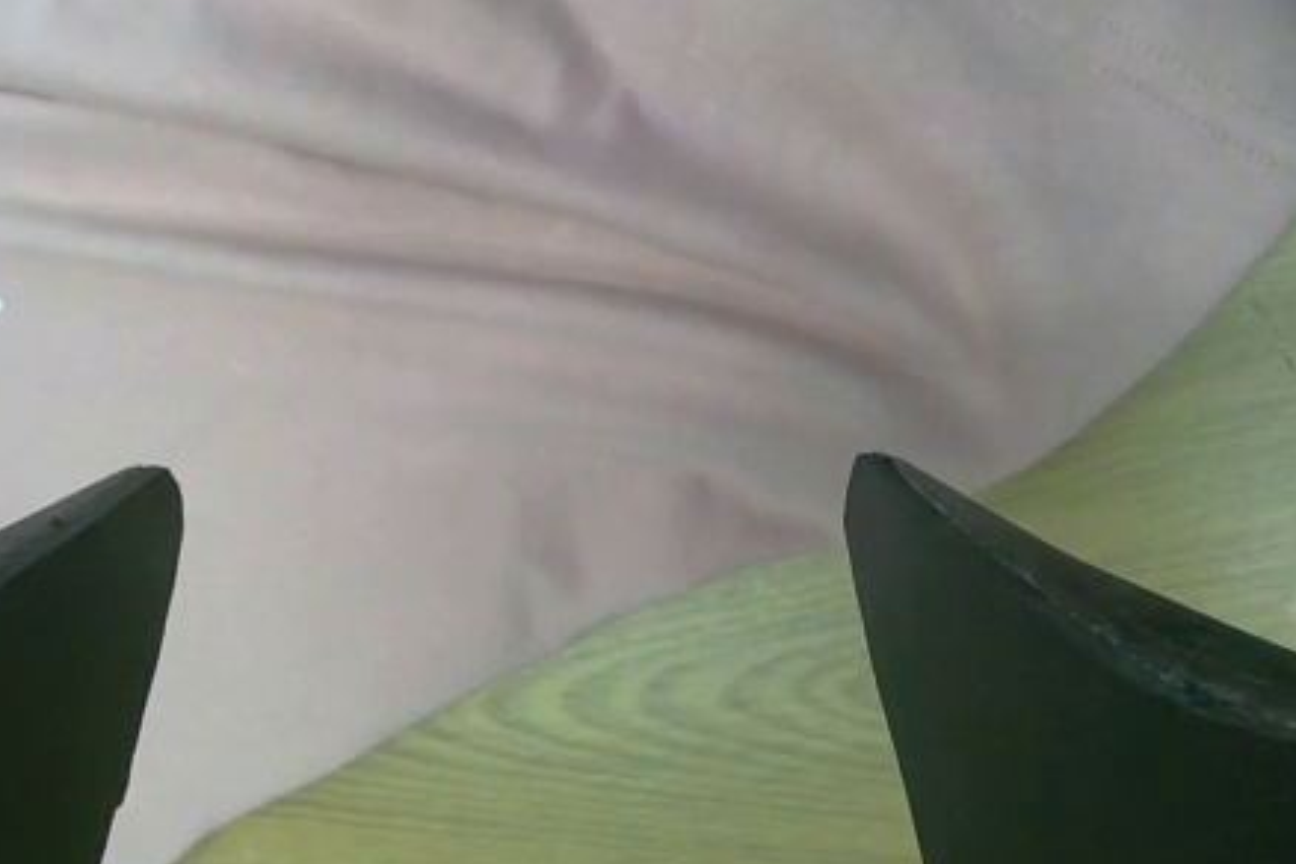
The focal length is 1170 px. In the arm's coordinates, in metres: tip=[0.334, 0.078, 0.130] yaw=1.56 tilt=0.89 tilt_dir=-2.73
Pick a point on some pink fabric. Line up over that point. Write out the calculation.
Pink fabric: at (489, 93)
Spot straight below the gripper: (753, 388)
Gap right in the picture ≈ -0.059 m
Gap up in the picture ≈ 0.063 m
Picture right, in the arm's axes = (cos(yaw), sin(yaw)) = (cos(1.56), sin(1.56)) = (0.011, 1.000)
Picture up, in the arm's axes = (-sin(yaw), cos(yaw)) = (-1.000, 0.011)
Move = gap right × picture right + gap up × picture up = -0.059 × (0.011, 1.000) + 0.063 × (-1.000, 0.011) = (-0.064, -0.058) m
New position = tip + move = (0.334, 0.078) + (-0.064, -0.058) = (0.270, 0.020) m
Distance to move = √((-0.064)² + (-0.058)²) = 0.086 m
Already lined up (within 0.02 m)? 0.086 ≥ 0.02, so no
